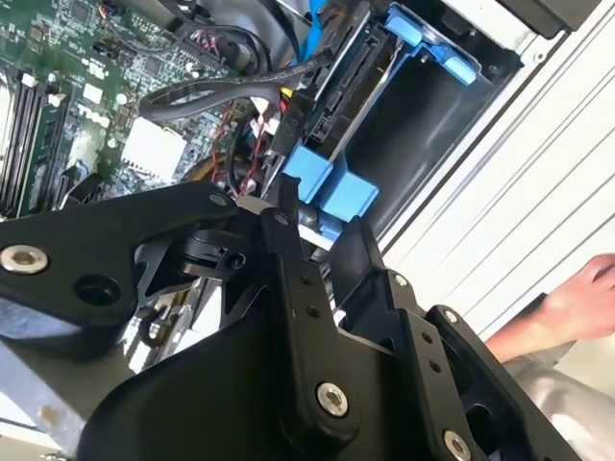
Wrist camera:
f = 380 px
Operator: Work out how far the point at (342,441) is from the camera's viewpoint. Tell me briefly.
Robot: 60 millimeters, roughly.
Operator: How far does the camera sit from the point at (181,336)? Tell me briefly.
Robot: Close to 263 millimeters.
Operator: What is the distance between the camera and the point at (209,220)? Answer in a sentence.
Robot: Its depth is about 102 millimeters.
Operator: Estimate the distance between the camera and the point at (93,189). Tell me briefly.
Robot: About 327 millimeters from the camera.
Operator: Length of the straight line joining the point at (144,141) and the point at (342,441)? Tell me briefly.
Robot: Just about 322 millimeters.
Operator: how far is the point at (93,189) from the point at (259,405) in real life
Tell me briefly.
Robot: 321 millimeters or so.
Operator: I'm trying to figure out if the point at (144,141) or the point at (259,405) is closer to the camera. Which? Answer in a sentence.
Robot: The point at (259,405) is nearer.
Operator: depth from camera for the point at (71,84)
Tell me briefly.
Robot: Roughly 306 millimeters from the viewpoint.
